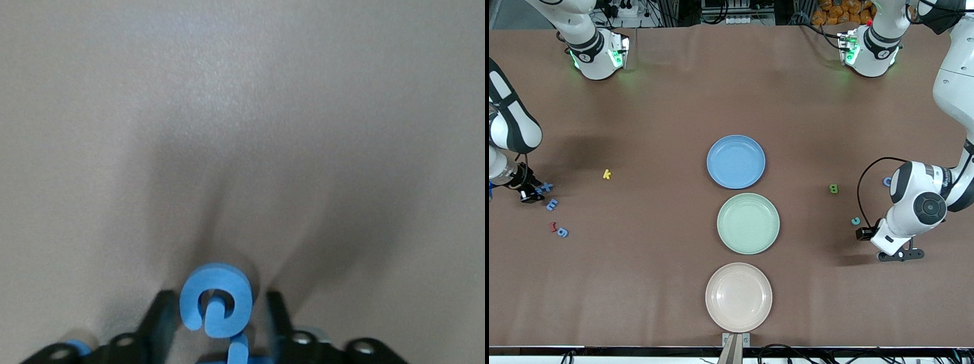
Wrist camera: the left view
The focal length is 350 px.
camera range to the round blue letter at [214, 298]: 15 cm.
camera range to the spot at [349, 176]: 14 cm.
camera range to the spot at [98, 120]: 14 cm.
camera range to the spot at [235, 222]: 15 cm.
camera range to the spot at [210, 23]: 14 cm.
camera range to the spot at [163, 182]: 15 cm.
